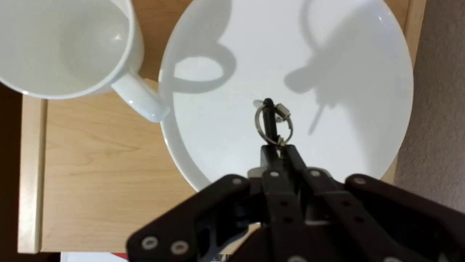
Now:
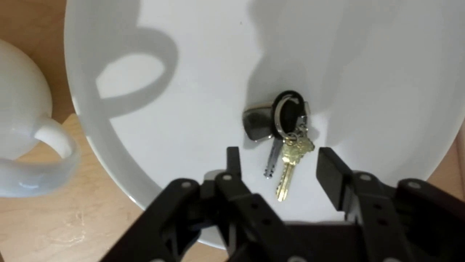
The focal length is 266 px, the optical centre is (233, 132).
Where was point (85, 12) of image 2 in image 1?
[190, 19]
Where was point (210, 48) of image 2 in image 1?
[255, 74]
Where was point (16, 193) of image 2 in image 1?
[149, 117]
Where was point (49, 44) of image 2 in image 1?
[153, 27]
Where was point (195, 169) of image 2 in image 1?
[215, 148]
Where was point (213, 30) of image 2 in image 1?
[262, 63]
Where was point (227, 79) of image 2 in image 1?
[258, 97]
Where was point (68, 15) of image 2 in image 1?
[180, 17]
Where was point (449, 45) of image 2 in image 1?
[392, 130]
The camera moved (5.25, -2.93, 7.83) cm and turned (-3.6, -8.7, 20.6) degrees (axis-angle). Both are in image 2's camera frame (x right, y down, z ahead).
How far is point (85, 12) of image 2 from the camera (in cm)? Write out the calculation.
Same point in image 1: (190, 19)
Lens distortion: small
With the camera's turn undone = (190, 19) rotated by (3.6, 8.7, -20.6) degrees = (189, 18)
Disparity in x = 189 − 85 = 104 px
Pixels from centre = 189 − 233 = -44 px
Depth = (focal length × move right − pixels from centre × move ahead) ÷ disparity = (266 × 5.25 − (-44) × 7.83) ÷ 104 = (1396.5 − (-344.52)) ÷ 104 = 1741.02 ÷ 104 = 16.7 cm
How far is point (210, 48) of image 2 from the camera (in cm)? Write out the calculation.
Same point in image 1: (255, 74)
Lens distortion: small
With the camera's turn undone = (255, 74) rotated by (3.6, 8.7, -20.6) degrees = (270, 44)
Disparity in x = 270 − 210 = 60 px
Pixels from centre = 270 − 233 = 37 px
Depth = (focal length × move right − pixels from centre × move ahead) ÷ disparity = (266 × 5.25 − 37 × 7.83) ÷ 60 = (1396.5 − 289.71) ÷ 60 = 1106.79 ÷ 60 = 18.4 cm
